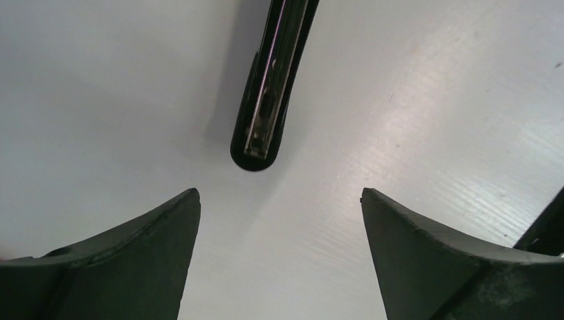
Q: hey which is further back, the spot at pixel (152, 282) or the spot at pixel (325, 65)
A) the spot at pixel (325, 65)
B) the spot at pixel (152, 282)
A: A) the spot at pixel (325, 65)
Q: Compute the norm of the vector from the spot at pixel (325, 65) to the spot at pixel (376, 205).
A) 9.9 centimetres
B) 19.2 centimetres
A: A) 9.9 centimetres
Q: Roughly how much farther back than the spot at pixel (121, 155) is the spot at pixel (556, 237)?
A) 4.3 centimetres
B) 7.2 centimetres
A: A) 4.3 centimetres
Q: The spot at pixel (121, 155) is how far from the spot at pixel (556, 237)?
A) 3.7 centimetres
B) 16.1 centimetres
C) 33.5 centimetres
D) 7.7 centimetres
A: C) 33.5 centimetres
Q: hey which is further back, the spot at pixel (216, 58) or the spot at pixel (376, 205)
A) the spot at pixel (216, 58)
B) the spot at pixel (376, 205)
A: A) the spot at pixel (216, 58)
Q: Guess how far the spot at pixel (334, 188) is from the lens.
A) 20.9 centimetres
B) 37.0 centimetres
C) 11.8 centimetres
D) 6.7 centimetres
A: A) 20.9 centimetres
